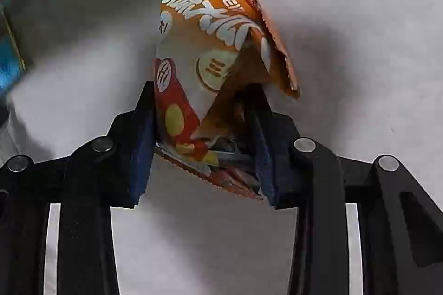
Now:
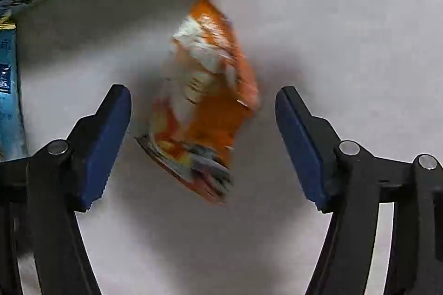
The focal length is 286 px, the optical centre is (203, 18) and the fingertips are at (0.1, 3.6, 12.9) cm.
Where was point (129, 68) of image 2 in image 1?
[135, 56]
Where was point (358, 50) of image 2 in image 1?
[403, 20]
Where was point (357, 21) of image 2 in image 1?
out of view
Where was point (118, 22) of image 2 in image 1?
[115, 7]
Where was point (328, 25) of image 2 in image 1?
out of view
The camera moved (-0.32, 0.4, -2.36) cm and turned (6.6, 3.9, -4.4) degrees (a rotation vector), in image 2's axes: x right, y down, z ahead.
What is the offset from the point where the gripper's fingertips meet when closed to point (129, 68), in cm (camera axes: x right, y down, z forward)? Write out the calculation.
Same point in image 1: (135, 56)
Lens distortion: small
Corrected for the turn = (135, 56) rotated by (-6.6, -3.9, 4.4) degrees = (108, 85)
Disparity in x = 108 - 129 = -21 px
Pixels from centre = 108 - 203 = -95 px
Depth = (focal length * move right - pixels from centre * move ahead) / disparity = (286 * (-0.32) - (-95) * (-2.36)) / (-21) = (-91.52 - 224.2) / (-21) = -315.72 / (-21) = 15.0 cm
Right of the camera = (x - centre x) * depth / focal length = (129 - 203) * 15.0 / 286 = -3.9 cm
Down from the camera = (y - centre y) * depth / focal length = (68 - 18) * 15.0 / 286 = 2.6 cm
Offset = (right, down, depth) - fingertips = (-3.9, 2.6, 15.0) - (0.1, 3.6, 12.9) = (-4.0, -1.0, 2.1) cm
Between the fingers? no
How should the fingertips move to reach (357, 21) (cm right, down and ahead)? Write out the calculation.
Same point in image 1: out of view, so can't triangulate
Depth by eye ≈ 13.4 cm
Right of the camera ≈ 8.1 cm
Down from the camera ≈ 0.2 cm
Offset = (right, down, depth) - fingertips = (8.1, 0.2, 13.4) - (0.1, 3.6, 12.9) = (8.0, -3.4, 0.5) cm
Between the fingers? no
